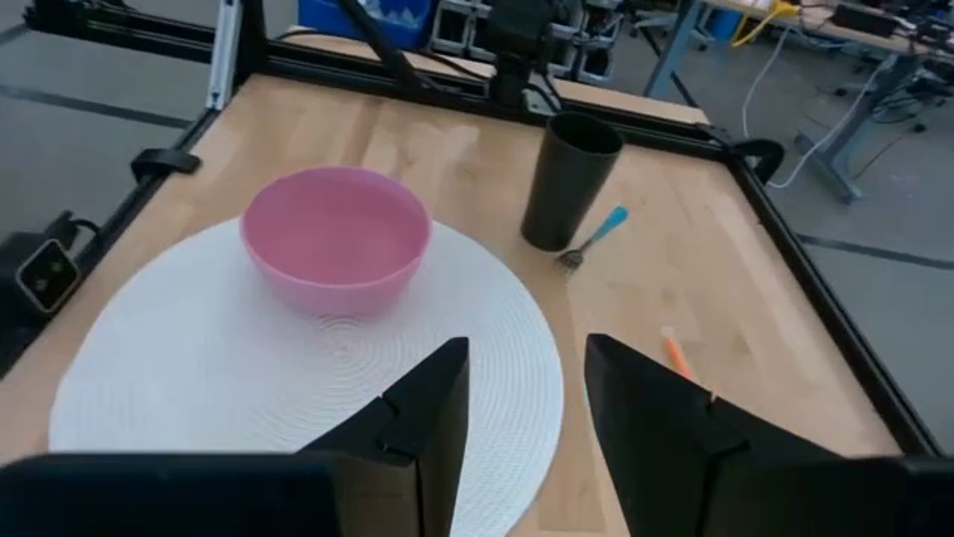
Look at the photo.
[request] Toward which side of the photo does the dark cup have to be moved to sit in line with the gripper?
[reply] left
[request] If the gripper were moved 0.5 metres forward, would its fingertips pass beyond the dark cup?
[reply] yes
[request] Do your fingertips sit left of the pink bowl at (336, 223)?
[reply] no
